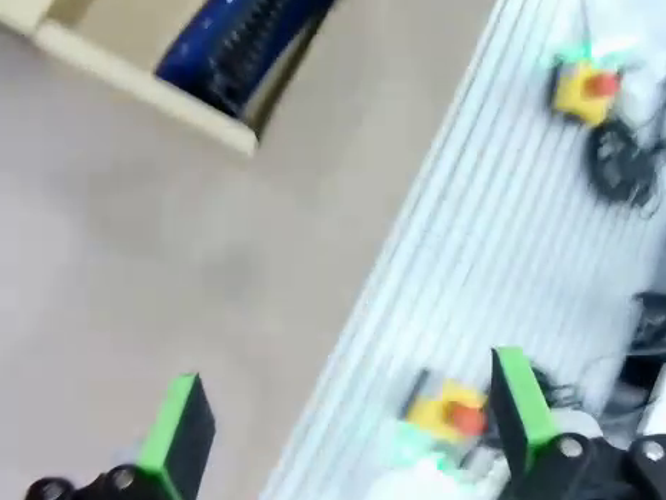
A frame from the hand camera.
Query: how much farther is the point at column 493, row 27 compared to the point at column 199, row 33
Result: 33.6 cm.
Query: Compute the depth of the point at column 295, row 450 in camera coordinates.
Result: 61.7 cm.
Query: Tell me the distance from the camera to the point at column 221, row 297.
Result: 43.7 cm.
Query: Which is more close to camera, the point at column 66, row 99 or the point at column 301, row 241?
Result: The point at column 66, row 99.
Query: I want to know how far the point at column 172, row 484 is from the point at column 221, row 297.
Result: 34.0 cm.
